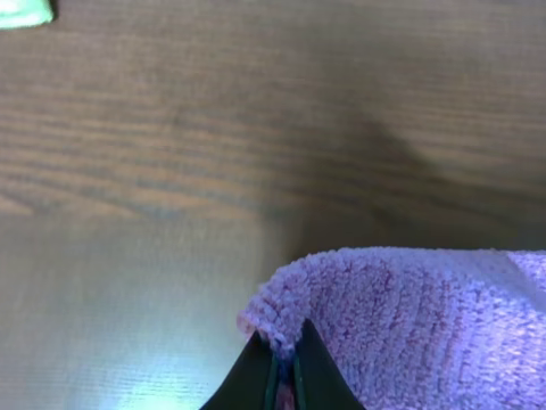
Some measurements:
(1) For my depth test, please say which of the point at x=491, y=212 and the point at x=333, y=365 is the farther object.
Solution: The point at x=491, y=212, it's more distant.
(2) Depth to the point at x=530, y=227, please. Answer in centimetres.
Solution: I'd say 26.9cm.
(3) Estimate how far from the lens the point at x=306, y=131 is. Answer in centimetres.
Solution: I'd estimate 27.8cm.
(4) What's the spatial distance between the point at x=306, y=131 and the point at x=71, y=354, in centimetres?
Solution: roughly 22.4cm
(5) Relative to the camera, is the point at x=71, y=354 nearer than the point at x=311, y=72? Reply YES or NO.
Solution: YES
(6) So how far away from us is the point at x=241, y=257 in this picture, in centimetres?
Solution: I'd say 26.0cm.
(7) Distance, the point at x=530, y=227 to the point at x=491, y=212, in centimetres?
Solution: That's roughly 3.1cm.
(8) What's the length of the vector from the point at x=333, y=365 to the point at x=311, y=72, in centimetres?
Solution: Best guess: 25.6cm.
